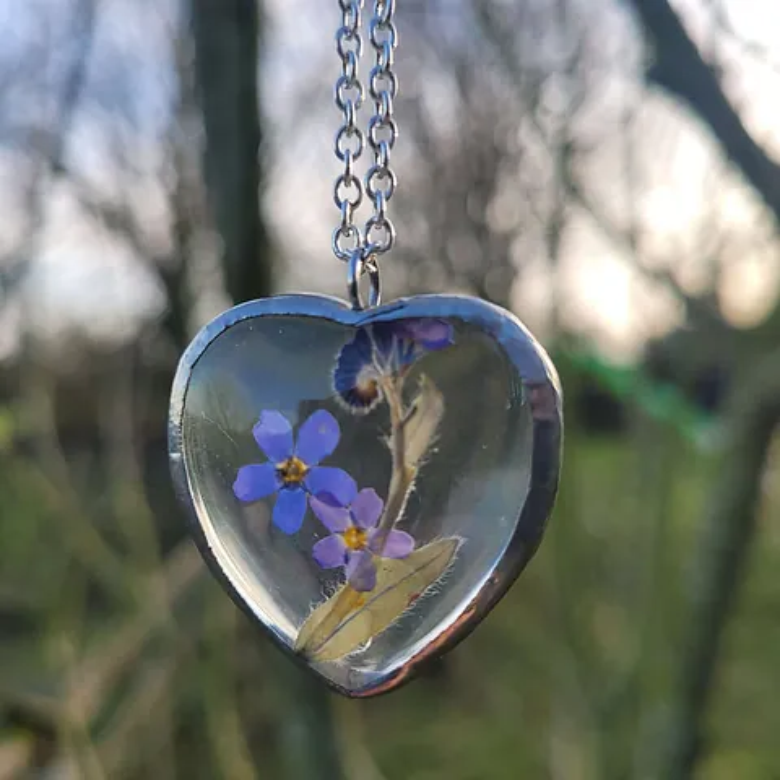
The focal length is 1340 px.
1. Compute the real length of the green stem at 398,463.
around 0.5 in
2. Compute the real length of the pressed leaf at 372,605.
around 0.5 in
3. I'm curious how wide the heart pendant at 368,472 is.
around 1.1 in
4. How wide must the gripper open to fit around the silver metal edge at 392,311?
around 1.1 in
